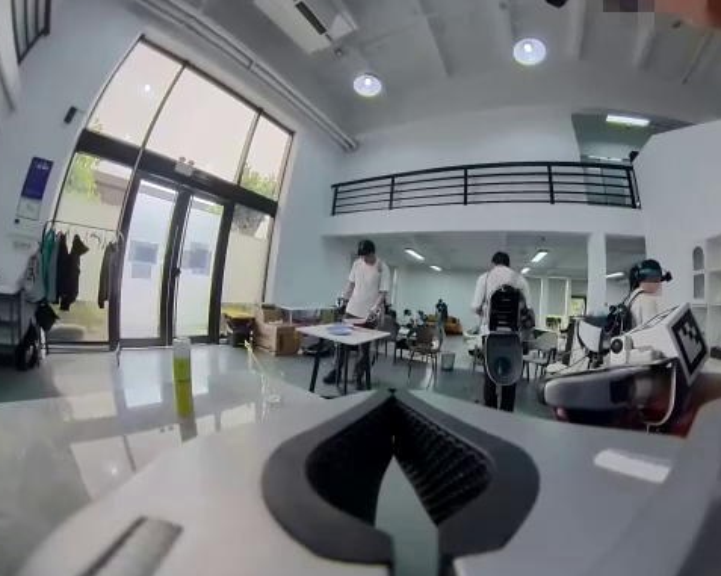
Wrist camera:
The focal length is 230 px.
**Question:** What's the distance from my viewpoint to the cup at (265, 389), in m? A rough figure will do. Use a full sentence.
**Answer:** The camera is separated from the cup at (265, 389) by 0.87 m.

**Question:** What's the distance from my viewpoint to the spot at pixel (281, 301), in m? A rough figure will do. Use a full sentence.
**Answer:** The camera is separated from the spot at pixel (281, 301) by 4.27 m.

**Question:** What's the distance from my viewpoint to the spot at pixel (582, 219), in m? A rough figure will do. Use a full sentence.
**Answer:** The camera is separated from the spot at pixel (582, 219) by 2.48 m.

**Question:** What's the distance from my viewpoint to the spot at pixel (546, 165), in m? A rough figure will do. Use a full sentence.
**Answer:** The camera is separated from the spot at pixel (546, 165) by 2.80 m.

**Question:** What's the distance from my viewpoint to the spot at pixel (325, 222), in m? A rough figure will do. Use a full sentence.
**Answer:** The camera is separated from the spot at pixel (325, 222) by 5.00 m.

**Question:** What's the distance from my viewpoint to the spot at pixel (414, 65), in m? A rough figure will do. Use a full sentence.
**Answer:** The camera is separated from the spot at pixel (414, 65) by 3.34 m.

